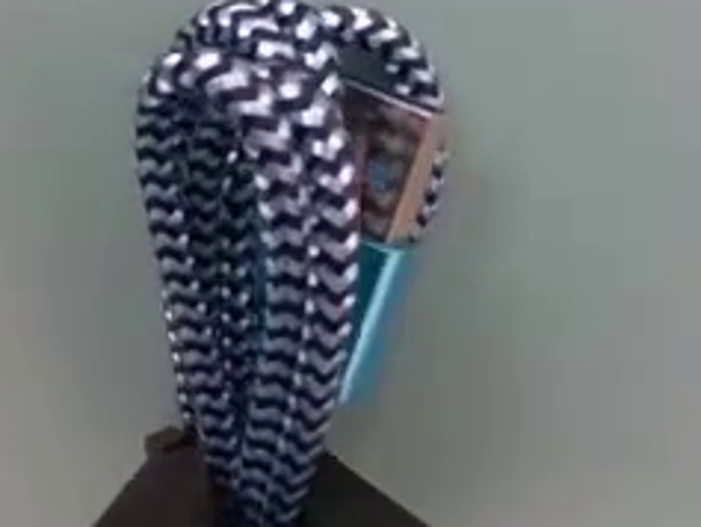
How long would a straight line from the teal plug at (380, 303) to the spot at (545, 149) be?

28 millimeters

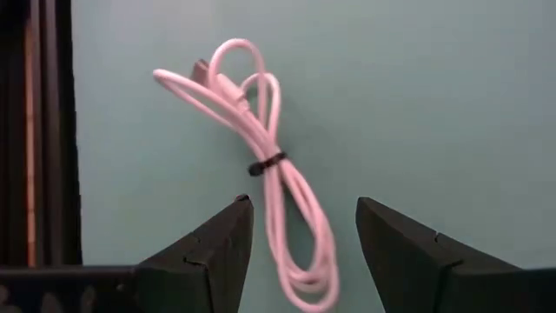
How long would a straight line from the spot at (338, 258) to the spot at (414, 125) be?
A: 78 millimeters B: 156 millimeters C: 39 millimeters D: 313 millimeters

A: 78 millimeters

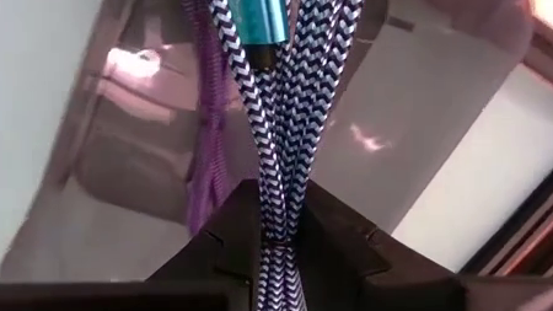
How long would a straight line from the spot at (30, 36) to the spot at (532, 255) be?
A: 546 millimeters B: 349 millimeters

B: 349 millimeters

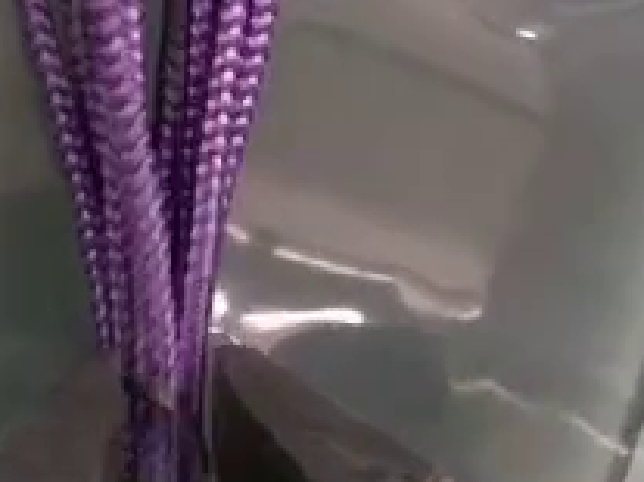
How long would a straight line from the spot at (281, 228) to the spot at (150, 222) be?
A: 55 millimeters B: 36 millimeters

B: 36 millimeters

